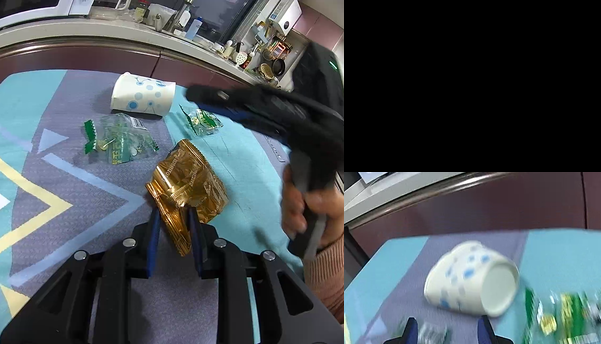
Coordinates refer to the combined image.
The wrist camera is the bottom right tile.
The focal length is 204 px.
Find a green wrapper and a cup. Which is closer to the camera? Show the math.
Green wrapper: at (570, 318), depth ≈ 13.7 cm
Cup: at (470, 282), depth ≈ 17.4 cm
Compare the depths: 13.7 < 17.4
Answer: green wrapper
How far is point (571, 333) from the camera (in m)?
0.13
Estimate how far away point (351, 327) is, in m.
0.27
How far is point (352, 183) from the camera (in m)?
0.72
